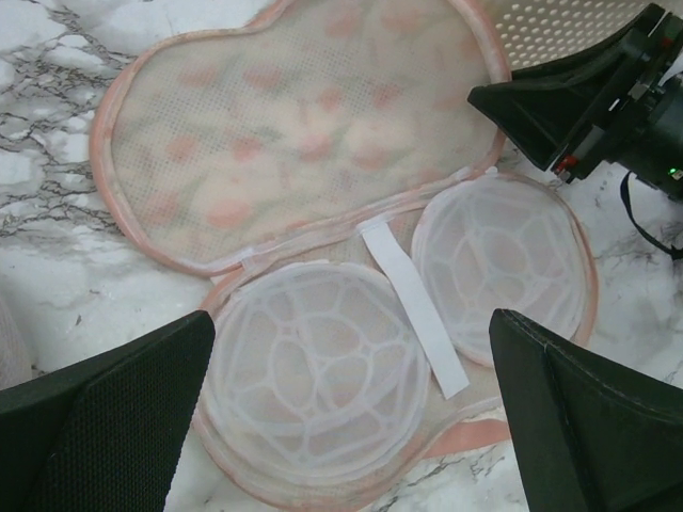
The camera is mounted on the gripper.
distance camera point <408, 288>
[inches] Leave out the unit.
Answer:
12.8
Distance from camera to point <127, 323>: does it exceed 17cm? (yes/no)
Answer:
Yes
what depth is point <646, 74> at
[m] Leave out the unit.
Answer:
0.247
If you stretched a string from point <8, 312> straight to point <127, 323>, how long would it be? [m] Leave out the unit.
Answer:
0.062
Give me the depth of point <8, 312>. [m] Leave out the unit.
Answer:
0.274
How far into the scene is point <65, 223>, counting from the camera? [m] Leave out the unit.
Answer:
0.313
